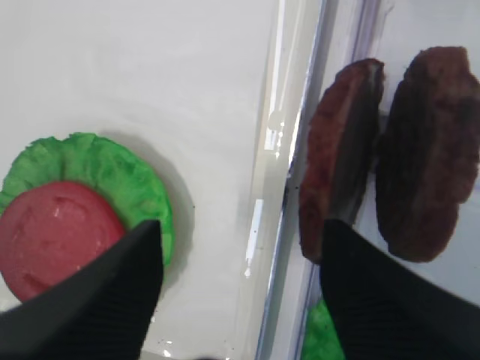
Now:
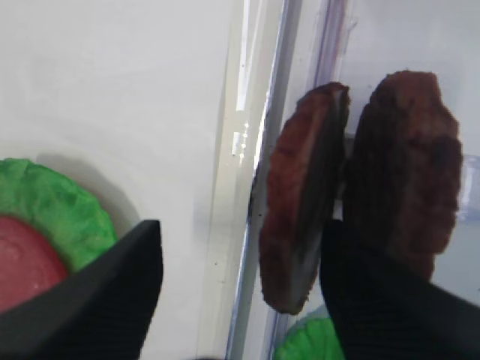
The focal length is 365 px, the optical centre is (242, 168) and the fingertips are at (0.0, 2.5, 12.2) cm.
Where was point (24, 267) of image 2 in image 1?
[89, 226]
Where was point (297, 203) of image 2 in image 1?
[334, 157]
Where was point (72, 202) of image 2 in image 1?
[131, 170]
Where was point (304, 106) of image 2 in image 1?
[342, 77]
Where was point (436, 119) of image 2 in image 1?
[463, 83]
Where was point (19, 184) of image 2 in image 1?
[86, 155]
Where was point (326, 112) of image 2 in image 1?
[362, 81]
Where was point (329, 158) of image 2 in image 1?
[363, 128]
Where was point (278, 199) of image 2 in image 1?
[317, 154]
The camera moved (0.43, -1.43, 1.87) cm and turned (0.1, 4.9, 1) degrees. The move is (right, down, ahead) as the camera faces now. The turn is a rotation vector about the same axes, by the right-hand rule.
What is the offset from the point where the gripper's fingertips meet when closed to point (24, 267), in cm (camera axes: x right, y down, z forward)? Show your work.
Same point in image 1: (89, 226)
Lens distortion: small
Corrected for the turn = (89, 226) rotated by (-0.1, -4.9, -1) degrees = (52, 232)
Shift in y = 232 − 267 = -35 px
Pixels from centre = 232 − 168 = 64 px
Depth = (focal length × move down − pixels from centre × move ahead) ÷ shift = (365 × (-1.43) − 64 × 1.87) ÷ (-35) = (-521.95 − 119.68) ÷ (-35) = -641.63 ÷ (-35) = 18.3 cm
Right of the camera = (x − centre x) × depth ÷ focal length = (24 − 242) × 18.3 ÷ 365 = -10.9 cm
Down from the camera = (y − centre y) × depth ÷ focal length = (267 − 168) × 18.3 ÷ 365 = 5.0 cm
Offset = (right, down, depth) − fingertips = (-10.9, 5.0, 18.3) − (0.0, 2.5, 12.2) = (-10.9, 2.5, 6.1) cm
Would the fingertips close on that exact spot? no
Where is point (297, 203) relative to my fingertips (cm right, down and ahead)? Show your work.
Same point in image 1: (334, 157)
Lens distortion: small
Corrected for the turn = (334, 157) rotated by (-0.1, -4.9, -1) degrees = (301, 157)
Shift in y = 157 − 203 = -46 px
Pixels from centre = 157 − 168 = -11 px
Depth = (focal length × move down − pixels from centre × move ahead) ÷ shift = (365 × (-1.43) − (-11) × 1.87) ÷ (-46) = (-521.95 − (-20.57)) ÷ (-46) = -501.38 ÷ (-46) = 10.9 cm
Right of the camera = (x − centre x) × depth ÷ focal length = (297 − 242) × 10.9 ÷ 365 = 1.6 cm
Down from the camera = (y − centre y) × depth ÷ focal length = (203 − 168) × 10.9 ÷ 365 = 1.0 cm
Offset = (right, down, depth) − fingertips = (1.6, 1.0, 10.9) − (0.0, 2.5, 12.2) = (1.6, -1.5, -1.3) cm
Would the fingertips close on that exact spot? no
